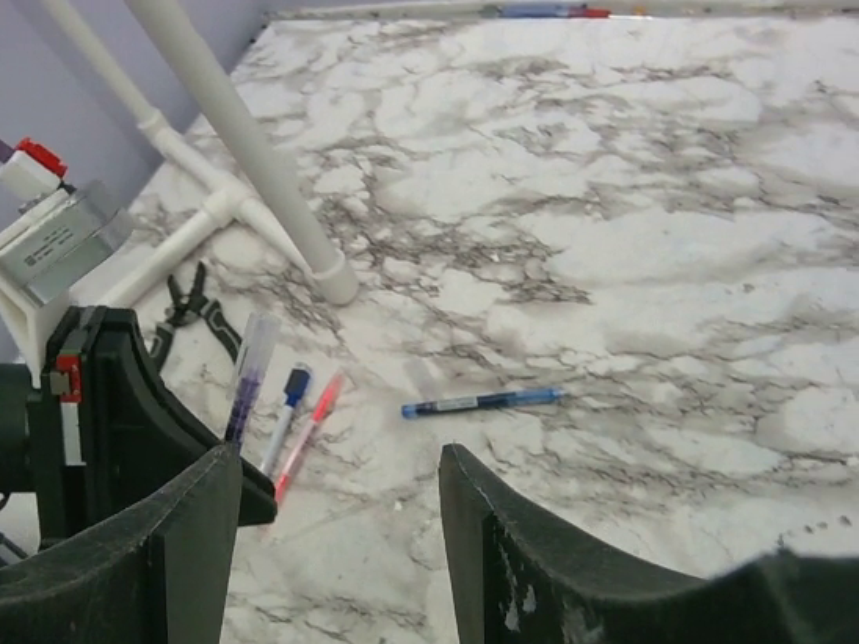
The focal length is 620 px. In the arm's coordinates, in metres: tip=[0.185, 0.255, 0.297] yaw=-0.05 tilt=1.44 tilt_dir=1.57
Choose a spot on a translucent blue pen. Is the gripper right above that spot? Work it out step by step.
Translucent blue pen: pixel (530, 395)
Where the gripper would land: (516, 643)
Error right in the image ≈ 0.033 m
Error up in the image ≈ 0.162 m
Image right, in the arm's axes = (cos(yaw), sin(yaw)) = (cos(-0.05), sin(-0.05)) = (0.999, -0.050)
Image up, in the arm's axes = (-sin(yaw), cos(yaw)) = (0.050, 0.999)
Move = error right * image right + error up * image up = 0.033 * (0.999, -0.050) + 0.162 * (0.050, 0.999) = (0.041, 0.160) m
New position = tip + move = (0.185, 0.255) + (0.041, 0.160) = (0.226, 0.415) m
Distance to move = sqrt(0.041^2 + 0.160^2) = 0.165 m
Lined up (within 0.02 m)? 0.165 >= 0.02, so no
